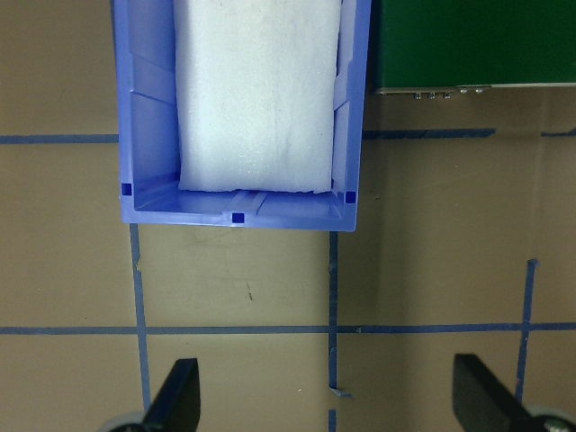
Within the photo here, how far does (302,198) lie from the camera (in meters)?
0.45

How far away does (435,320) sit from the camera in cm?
52.2

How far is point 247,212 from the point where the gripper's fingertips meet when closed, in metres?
0.21

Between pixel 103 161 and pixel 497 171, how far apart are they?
1.512 ft

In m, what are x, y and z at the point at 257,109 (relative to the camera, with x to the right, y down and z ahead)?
(-0.036, -0.112, 0.440)

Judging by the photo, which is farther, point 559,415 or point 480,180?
point 559,415

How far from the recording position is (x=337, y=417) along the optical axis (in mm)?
547

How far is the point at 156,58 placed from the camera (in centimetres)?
39.0

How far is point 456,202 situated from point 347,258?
0.477 feet

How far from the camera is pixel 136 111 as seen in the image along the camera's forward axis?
357mm

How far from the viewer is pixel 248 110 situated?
17.34 inches

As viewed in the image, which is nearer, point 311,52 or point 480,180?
point 311,52

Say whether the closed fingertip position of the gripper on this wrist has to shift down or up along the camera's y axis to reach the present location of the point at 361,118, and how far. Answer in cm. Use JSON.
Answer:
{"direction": "up", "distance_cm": 13.9}

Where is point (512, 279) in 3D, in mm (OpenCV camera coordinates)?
(271, 79, 511)

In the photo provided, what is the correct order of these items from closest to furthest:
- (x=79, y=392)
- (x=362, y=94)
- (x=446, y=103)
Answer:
(x=362, y=94) → (x=446, y=103) → (x=79, y=392)

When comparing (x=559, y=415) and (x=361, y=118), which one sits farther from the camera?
(x=559, y=415)

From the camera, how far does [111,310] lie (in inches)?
20.57

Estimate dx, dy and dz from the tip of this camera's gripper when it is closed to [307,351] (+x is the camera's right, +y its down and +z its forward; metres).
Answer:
(0.008, 0.115, 0.370)

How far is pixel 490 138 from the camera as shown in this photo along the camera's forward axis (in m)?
0.48

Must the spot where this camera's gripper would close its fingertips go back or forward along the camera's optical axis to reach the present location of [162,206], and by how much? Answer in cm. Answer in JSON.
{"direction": "forward", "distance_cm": 21.9}

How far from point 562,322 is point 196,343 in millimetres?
461

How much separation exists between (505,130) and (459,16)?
0.15 m

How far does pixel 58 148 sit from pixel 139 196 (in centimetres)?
19.6

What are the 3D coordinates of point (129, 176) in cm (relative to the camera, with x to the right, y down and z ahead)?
(-13.8, -3.3, 35.3)

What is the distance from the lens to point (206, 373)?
537mm

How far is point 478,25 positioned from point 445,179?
0.17m

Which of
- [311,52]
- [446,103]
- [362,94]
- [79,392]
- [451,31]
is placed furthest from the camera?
[79,392]
